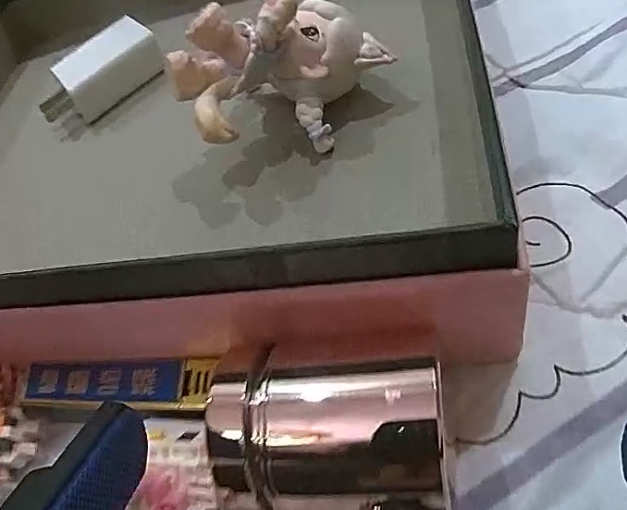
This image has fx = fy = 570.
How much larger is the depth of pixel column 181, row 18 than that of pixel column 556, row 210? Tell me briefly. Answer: Depth difference is 12.5 centimetres.
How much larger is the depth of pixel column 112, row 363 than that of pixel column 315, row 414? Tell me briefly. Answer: Depth difference is 4.9 centimetres.
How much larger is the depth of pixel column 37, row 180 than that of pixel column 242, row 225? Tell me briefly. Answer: Depth difference is 4.9 centimetres.
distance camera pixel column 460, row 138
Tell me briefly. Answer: 19.7 centimetres or so.
